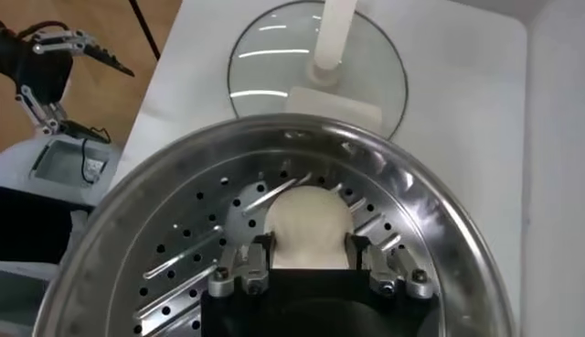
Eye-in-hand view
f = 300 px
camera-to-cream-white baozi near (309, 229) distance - 23 cm
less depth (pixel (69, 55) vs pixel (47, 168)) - Pixel (69, 55)
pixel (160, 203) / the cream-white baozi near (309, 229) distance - 12 cm
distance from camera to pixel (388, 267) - 17 cm
